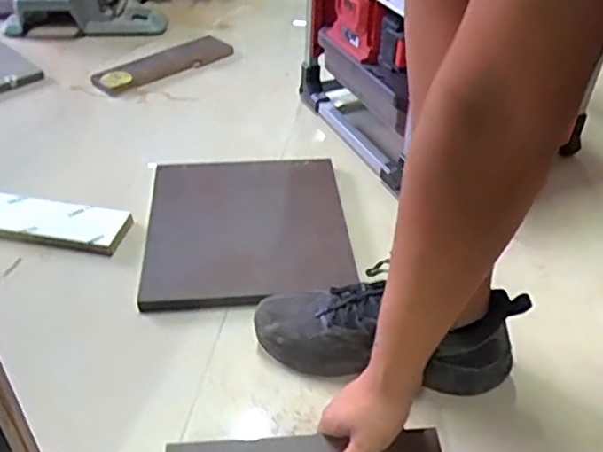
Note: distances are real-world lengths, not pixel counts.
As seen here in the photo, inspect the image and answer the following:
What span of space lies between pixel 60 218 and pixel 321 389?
0.469m

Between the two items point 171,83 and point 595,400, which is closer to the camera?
point 595,400

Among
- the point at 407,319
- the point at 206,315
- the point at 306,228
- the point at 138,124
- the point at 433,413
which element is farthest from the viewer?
the point at 138,124

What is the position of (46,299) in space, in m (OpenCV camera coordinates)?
(-0.348, 0.100, 0.845)

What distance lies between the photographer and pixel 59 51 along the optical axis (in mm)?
1390

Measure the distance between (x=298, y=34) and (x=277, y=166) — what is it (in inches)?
35.58

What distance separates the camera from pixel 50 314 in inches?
33.45

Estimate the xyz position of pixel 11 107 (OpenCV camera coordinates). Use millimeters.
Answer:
(-566, -231, 1207)

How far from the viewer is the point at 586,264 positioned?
881 millimetres

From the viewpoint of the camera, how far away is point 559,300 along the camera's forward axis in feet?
2.684

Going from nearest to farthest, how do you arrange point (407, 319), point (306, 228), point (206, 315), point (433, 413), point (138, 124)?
1. point (407, 319)
2. point (433, 413)
3. point (206, 315)
4. point (306, 228)
5. point (138, 124)

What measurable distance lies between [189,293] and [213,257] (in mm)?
78

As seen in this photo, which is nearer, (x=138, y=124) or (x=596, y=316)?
(x=596, y=316)

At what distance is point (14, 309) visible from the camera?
0.828 meters

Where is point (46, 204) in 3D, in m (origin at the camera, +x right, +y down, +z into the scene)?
(-0.376, -0.032, 0.913)

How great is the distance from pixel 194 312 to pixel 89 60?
2.538 feet

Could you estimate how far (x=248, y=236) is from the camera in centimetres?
91.0

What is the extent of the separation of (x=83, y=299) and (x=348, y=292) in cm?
39.2

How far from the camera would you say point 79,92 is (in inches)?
49.33

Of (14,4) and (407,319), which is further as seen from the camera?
(14,4)

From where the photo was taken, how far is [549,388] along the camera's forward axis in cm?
71.5

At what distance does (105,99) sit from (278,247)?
1.925 feet

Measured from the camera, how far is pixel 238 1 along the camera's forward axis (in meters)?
1.715
